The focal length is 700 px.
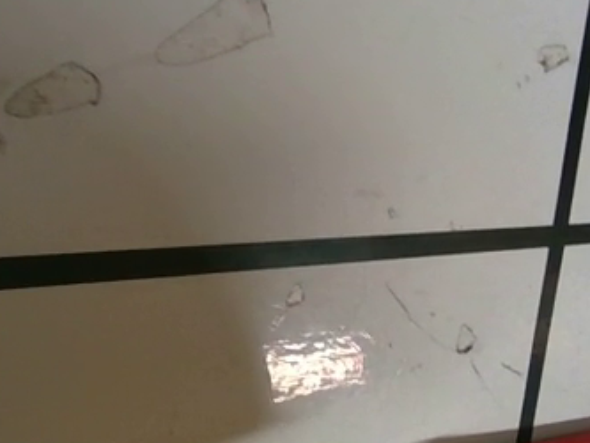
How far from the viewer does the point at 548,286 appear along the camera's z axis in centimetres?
12.4

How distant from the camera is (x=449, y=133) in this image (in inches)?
4.19

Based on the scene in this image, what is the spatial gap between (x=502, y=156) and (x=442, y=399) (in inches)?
1.66

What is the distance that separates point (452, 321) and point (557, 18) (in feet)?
0.169

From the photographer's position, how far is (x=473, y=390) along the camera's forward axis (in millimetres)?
122

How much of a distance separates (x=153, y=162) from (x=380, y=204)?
0.114 feet

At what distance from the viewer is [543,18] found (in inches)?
4.32

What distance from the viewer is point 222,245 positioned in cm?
9.4

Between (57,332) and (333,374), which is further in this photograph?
(333,374)

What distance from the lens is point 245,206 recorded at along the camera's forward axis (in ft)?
0.308

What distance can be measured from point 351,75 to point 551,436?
0.085 metres

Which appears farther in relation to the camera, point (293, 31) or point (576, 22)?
point (576, 22)

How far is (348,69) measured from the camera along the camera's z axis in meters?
0.096

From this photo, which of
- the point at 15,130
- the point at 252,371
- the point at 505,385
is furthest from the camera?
the point at 505,385

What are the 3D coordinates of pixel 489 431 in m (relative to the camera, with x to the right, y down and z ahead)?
(0.036, 0.039, 0.126)

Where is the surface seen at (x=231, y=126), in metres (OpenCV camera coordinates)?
(-0.008, -0.012, 0.090)

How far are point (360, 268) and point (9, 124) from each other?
2.05 inches

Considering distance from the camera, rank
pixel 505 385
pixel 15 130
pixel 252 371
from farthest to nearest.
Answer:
pixel 505 385 → pixel 252 371 → pixel 15 130

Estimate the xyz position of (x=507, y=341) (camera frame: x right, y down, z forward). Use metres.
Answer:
(0.038, 0.021, 0.123)

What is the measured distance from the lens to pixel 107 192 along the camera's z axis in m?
0.085

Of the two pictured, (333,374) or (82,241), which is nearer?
(82,241)

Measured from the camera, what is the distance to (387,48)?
0.322 ft

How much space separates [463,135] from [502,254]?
2.3 cm
